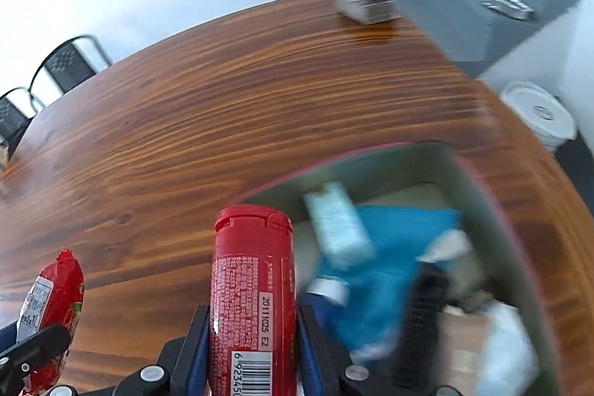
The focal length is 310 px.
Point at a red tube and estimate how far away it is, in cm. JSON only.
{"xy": [251, 358], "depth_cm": 9.0}
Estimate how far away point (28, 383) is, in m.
0.14
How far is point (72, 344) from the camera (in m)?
0.27
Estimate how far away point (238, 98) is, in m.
0.37
